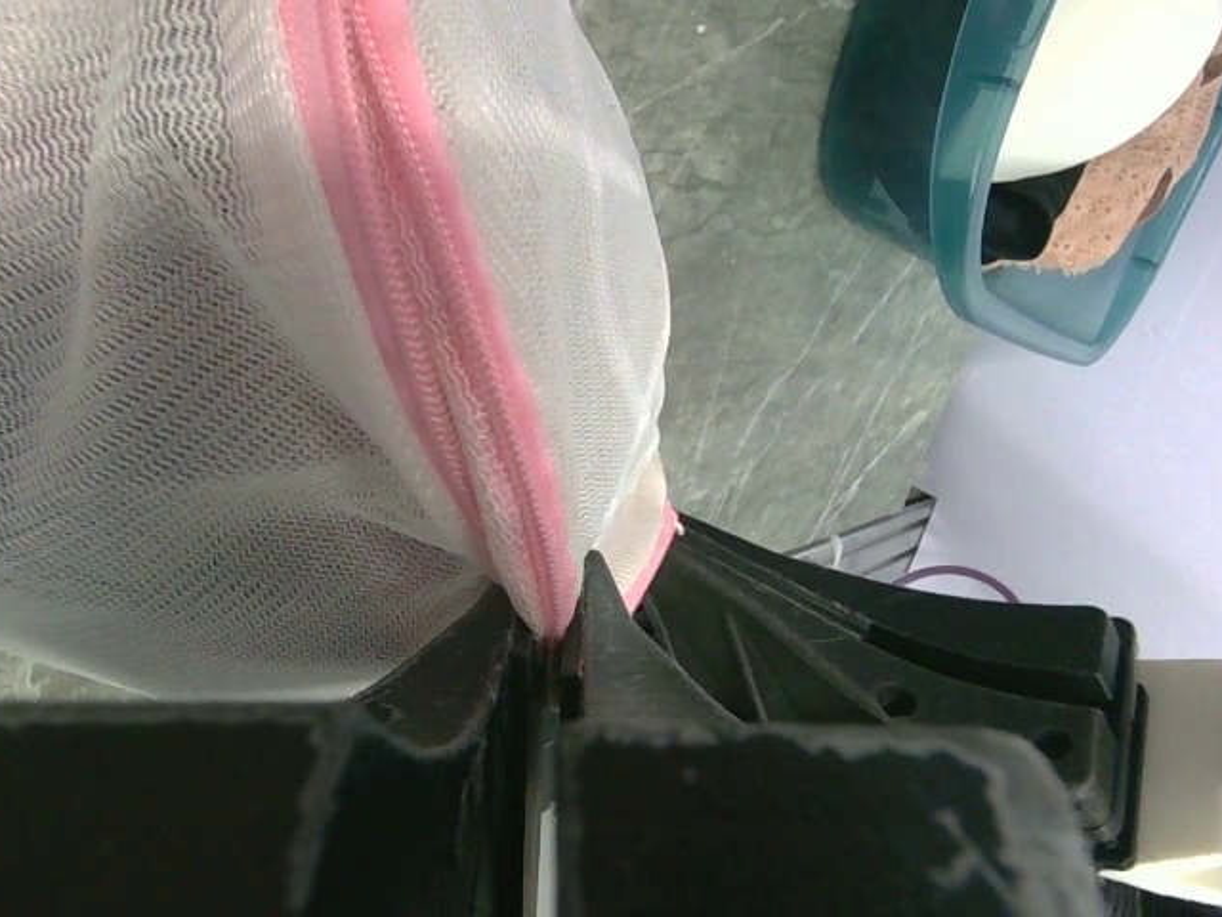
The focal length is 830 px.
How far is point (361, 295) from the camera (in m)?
0.097
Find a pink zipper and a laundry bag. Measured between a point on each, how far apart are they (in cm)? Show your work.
Pink zipper: at (388, 180), depth ≈ 9.3 cm
Laundry bag: at (231, 272), depth ≈ 10.0 cm
Difference in the image plane ≈ 2.3 cm
Depth difference = 10.0 − 9.3 = 0.7 cm
Distance = √(difference in the image plane² + depth difference²) = √(2.3² + 0.7²) = 2.4 cm
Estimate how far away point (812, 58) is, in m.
0.326
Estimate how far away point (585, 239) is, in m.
0.130
